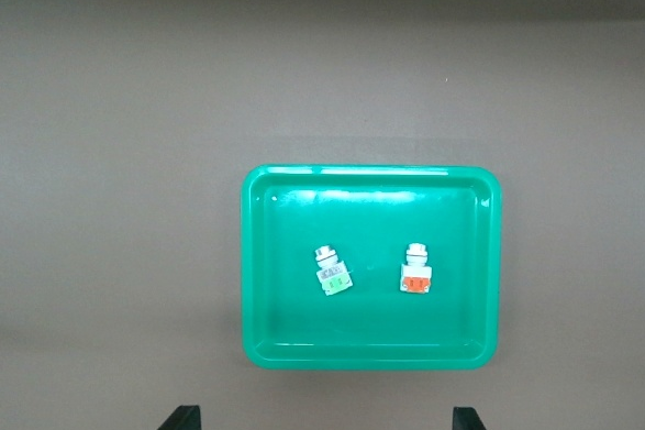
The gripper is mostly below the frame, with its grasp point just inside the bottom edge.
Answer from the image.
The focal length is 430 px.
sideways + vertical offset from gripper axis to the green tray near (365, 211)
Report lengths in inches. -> 0.9 inches right / 3.3 inches up
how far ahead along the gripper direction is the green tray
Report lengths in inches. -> 16.2 inches
